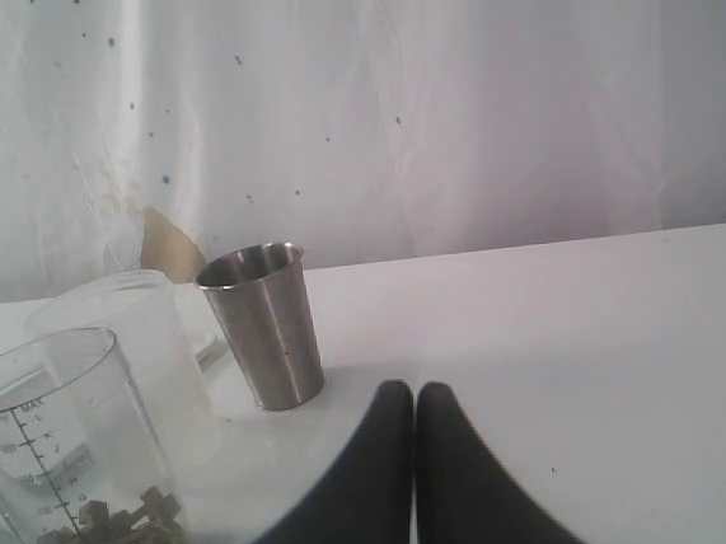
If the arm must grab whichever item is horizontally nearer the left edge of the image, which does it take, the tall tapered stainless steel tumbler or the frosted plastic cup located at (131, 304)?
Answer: the frosted plastic cup
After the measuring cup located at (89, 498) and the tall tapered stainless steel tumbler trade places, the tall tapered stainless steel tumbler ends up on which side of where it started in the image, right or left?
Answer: left
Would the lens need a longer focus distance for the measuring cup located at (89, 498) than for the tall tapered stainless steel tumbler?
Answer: no
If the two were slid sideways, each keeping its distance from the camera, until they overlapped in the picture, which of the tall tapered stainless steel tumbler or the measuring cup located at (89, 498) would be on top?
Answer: the measuring cup
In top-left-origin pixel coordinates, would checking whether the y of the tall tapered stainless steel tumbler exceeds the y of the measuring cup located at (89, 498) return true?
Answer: no
